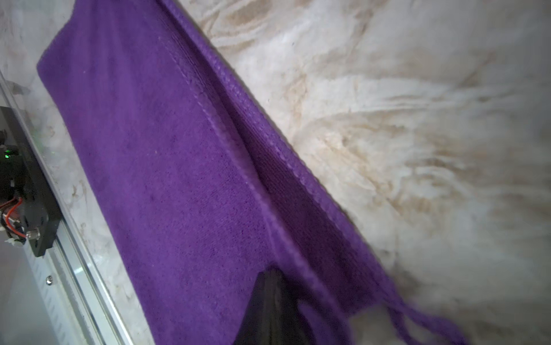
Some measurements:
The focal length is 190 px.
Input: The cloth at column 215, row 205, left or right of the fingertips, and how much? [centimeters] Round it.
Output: Left 3cm.
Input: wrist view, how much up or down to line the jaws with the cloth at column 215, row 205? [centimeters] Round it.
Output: Up 2cm.
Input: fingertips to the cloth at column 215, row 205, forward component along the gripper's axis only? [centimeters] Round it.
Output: About 3cm.
